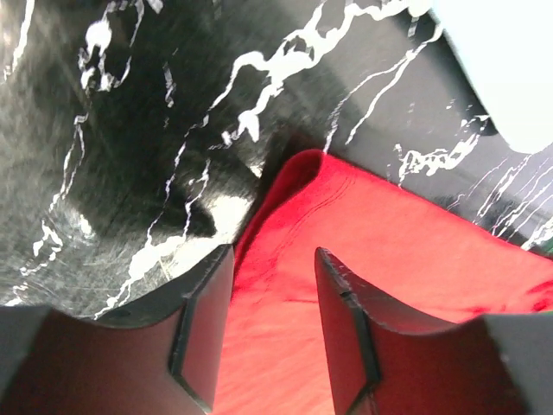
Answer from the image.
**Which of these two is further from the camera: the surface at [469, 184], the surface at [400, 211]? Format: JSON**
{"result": "surface at [469, 184]"}

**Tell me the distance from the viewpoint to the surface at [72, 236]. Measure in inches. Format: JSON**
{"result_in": 5}

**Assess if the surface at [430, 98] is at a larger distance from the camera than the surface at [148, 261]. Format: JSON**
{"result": true}

